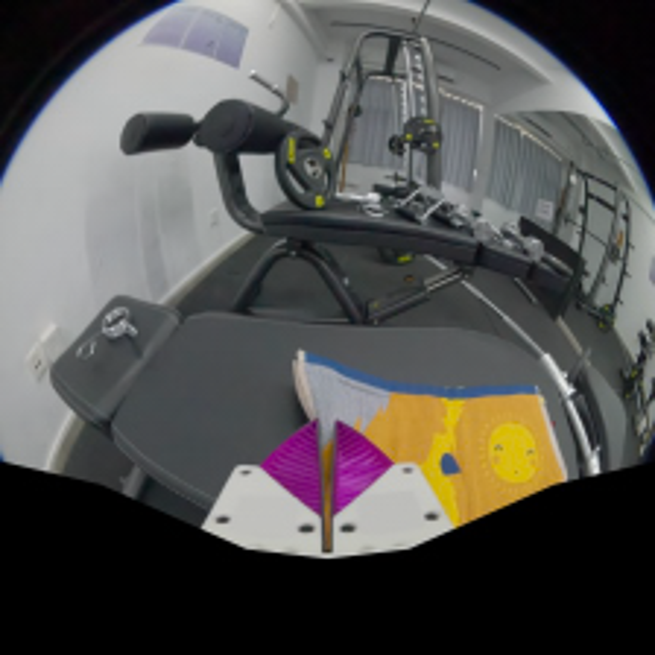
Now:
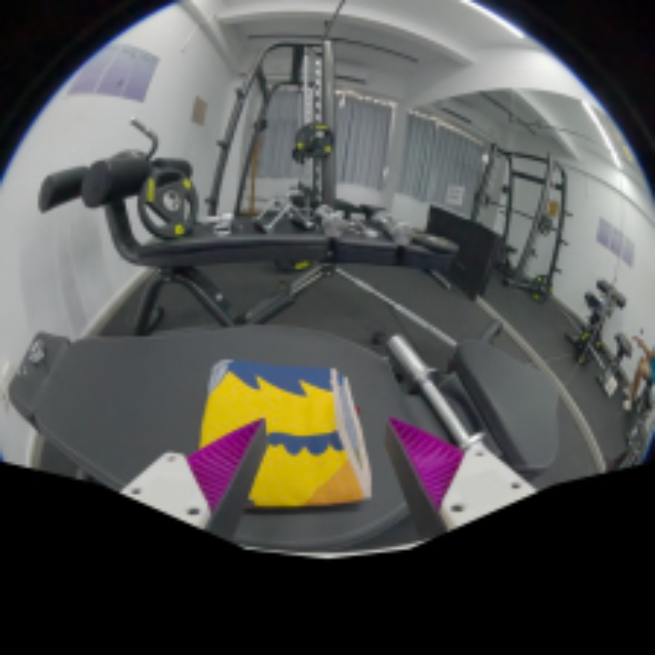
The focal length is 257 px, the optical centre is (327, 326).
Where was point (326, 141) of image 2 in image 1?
[434, 137]
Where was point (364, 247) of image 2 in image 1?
[505, 256]
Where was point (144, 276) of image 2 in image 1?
[237, 246]
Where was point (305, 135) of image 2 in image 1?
[413, 128]
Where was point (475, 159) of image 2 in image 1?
[555, 174]
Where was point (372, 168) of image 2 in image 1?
[463, 168]
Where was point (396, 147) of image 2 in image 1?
[485, 151]
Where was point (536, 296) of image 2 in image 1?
[601, 325]
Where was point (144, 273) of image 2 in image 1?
[238, 243]
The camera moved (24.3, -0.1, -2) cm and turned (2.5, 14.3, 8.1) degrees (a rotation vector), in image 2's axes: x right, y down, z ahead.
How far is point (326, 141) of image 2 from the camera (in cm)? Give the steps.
In image 1: (434, 137)
Lens distortion: too large to triangulate
Depth ~ 163.1 cm
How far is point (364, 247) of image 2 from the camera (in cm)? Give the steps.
In image 1: (505, 256)
Lens distortion: too large to triangulate
Depth ~ 80.2 cm
